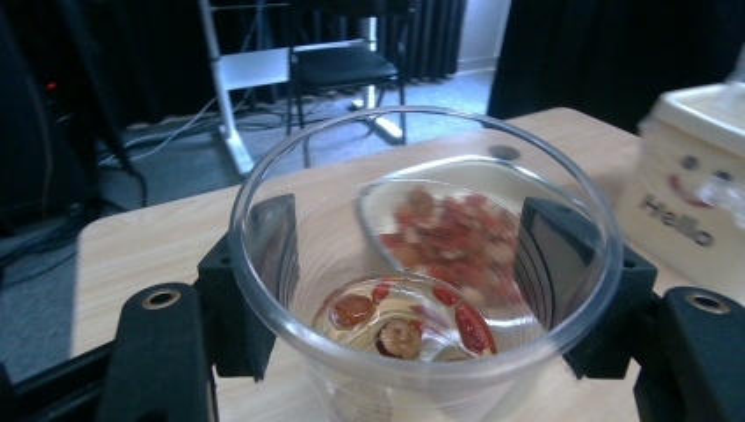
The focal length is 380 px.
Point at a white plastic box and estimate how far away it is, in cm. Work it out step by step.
Position in the image: (680, 203)
Endpoints: (679, 92), (679, 271)
Apparent size = 271 - 92 = 179 px
Physical size: about 17.7 cm
Distance = focal length * physical size / apparent size = 380 * 17.7 / 179 = 37.6 cm
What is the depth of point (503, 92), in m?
1.525
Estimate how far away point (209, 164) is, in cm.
167.8
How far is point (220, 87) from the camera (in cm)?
167.8
